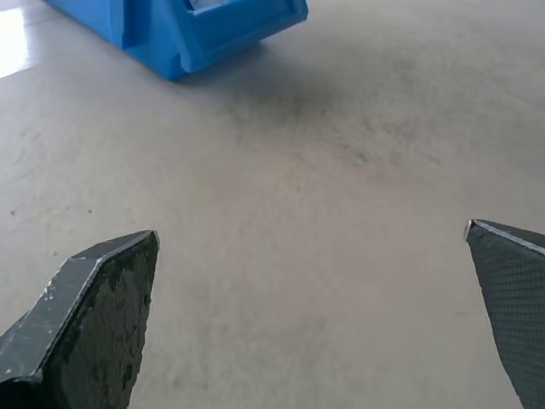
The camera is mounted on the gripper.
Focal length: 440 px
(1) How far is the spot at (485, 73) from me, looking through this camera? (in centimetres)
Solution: 37.7cm
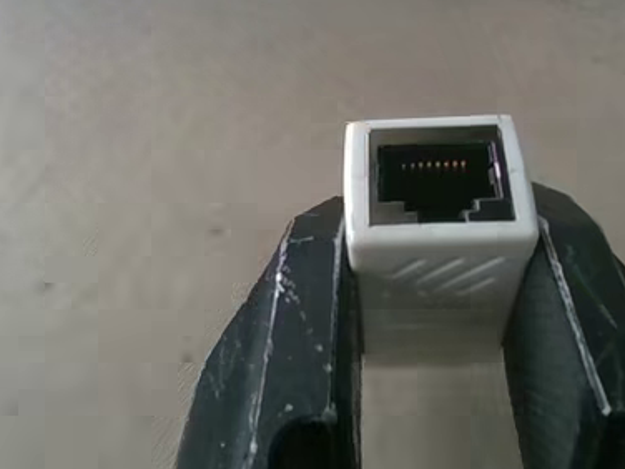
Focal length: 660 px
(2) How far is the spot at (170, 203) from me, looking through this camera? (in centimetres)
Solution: 12.4cm
